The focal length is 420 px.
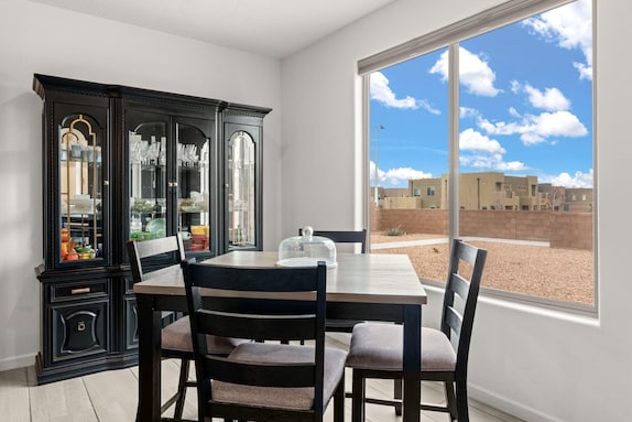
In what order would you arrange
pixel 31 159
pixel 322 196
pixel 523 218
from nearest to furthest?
pixel 523 218 → pixel 31 159 → pixel 322 196

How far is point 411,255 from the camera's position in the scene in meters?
3.21

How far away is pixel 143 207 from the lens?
3.26 m

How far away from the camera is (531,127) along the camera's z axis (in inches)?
96.6

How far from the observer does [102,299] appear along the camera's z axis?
9.92 feet

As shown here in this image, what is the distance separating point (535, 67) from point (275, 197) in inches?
107

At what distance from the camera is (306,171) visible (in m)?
4.08

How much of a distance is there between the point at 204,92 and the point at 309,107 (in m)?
1.01

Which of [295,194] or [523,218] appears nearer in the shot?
[523,218]

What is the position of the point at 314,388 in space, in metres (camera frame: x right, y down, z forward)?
(-0.01, 0.59, 1.40)

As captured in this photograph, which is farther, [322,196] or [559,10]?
[322,196]

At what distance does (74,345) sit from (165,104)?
1875 mm

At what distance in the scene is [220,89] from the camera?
4053mm

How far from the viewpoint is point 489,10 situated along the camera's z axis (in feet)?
8.26

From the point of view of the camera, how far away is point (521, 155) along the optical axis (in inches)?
98.8

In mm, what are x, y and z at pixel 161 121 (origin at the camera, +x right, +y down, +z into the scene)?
(-1215, -701, 3292)

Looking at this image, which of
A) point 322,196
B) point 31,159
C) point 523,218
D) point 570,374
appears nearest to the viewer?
point 570,374

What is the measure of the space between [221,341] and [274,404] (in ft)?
1.91

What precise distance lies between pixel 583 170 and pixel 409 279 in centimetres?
124

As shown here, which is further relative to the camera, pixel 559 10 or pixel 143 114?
pixel 143 114

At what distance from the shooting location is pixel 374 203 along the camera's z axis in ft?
11.5

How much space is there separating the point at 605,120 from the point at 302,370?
5.97ft

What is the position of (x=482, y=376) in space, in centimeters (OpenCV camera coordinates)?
(100, 99, 252)
